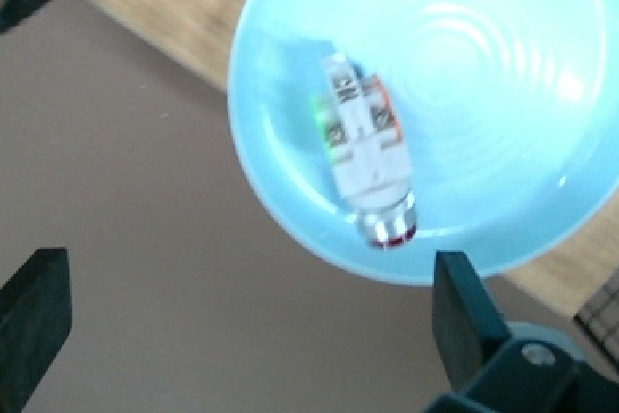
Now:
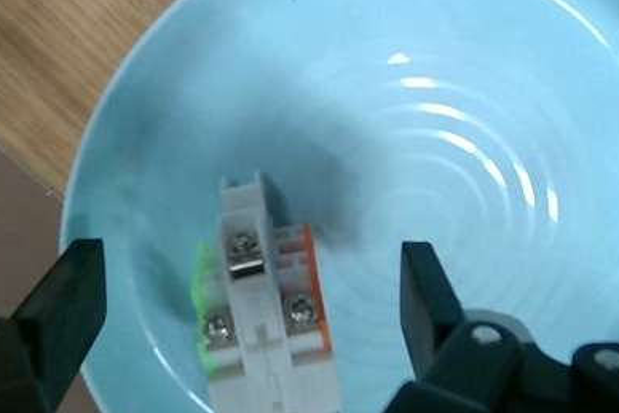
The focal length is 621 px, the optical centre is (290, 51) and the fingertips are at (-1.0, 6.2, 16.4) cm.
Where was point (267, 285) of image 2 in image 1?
[360, 103]
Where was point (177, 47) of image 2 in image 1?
out of view
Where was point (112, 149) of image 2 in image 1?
[251, 50]
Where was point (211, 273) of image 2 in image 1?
[325, 106]
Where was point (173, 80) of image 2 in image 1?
out of view
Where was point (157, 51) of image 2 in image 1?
out of view
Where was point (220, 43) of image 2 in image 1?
out of view
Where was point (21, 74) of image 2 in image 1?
[182, 8]
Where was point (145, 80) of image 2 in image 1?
[265, 1]
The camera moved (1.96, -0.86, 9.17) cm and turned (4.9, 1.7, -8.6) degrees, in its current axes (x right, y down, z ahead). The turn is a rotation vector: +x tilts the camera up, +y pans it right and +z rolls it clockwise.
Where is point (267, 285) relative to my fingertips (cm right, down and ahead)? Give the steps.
Match in image 1: (360, 103)
Lens distortion: small
Corrected for the turn = (360, 103) rotated by (-4.9, -1.7, 8.6) degrees = (330, 165)
Parallax in y = 165 - 285 = -120 px
Pixels from centre = 165 - 51 = 114 px
Depth = (focal length * move down - pixels from centre * move ahead) / parallax = (621 * (-0.86) - 114 * 9.17) / (-120) = (-534.06 - 1045.38) / (-120) = -1579.44 / (-120) = 13.2 cm
Right of the camera = (x - centre x) * depth / focal length = (267 - 290) * 13.2 / 621 = -0.5 cm
Down from the camera = (y - centre y) * depth / focal length = (285 - 51) * 13.2 / 621 = 5.0 cm
Offset = (right, down, depth) - fingertips = (-0.5, 5.0, 13.2) - (-1.0, 6.2, 16.4) = (0.5, -1.2, -3.2) cm
Between the fingers? maybe
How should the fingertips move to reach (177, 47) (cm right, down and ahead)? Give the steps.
Match in image 1: out of view, so can't triangulate
Estimated depth: about 15.1 cm
Right of the camera = (x - centre x) * depth / focal length = (177 - 290) * 15.1 / 621 = -2.7 cm
Down from the camera = (y - centre y) * depth / focal length = (47 - 51) * 15.1 / 621 = -0.1 cm
Offset = (right, down, depth) - fingertips = (-2.7, -0.1, 15.1) - (-1.0, 6.2, 16.4) = (-1.7, -6.3, -1.3) cm
Between the fingers? no
